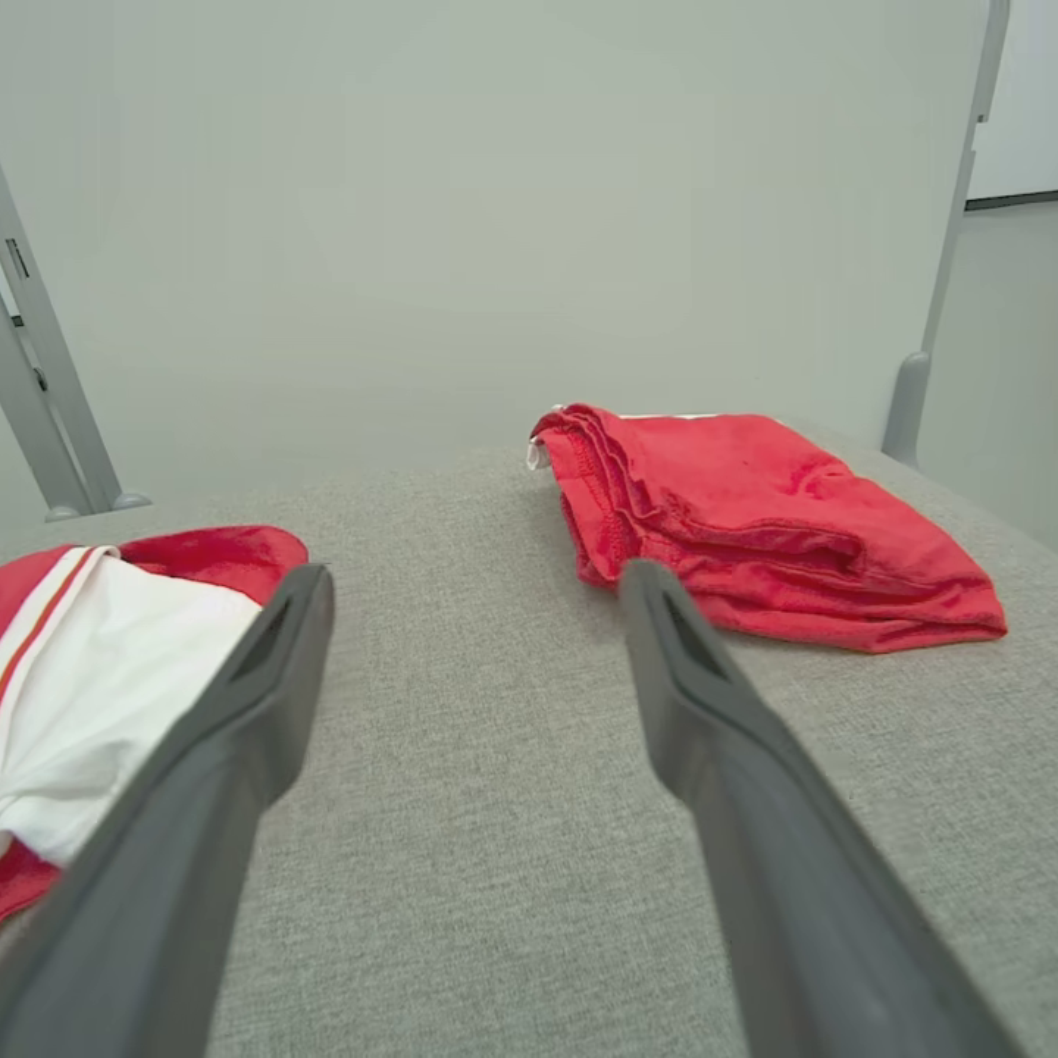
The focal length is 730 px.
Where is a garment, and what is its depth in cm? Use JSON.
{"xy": [811, 563], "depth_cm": 28.1}
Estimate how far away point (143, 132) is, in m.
0.61
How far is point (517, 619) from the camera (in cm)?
30.6
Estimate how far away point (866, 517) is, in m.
0.29
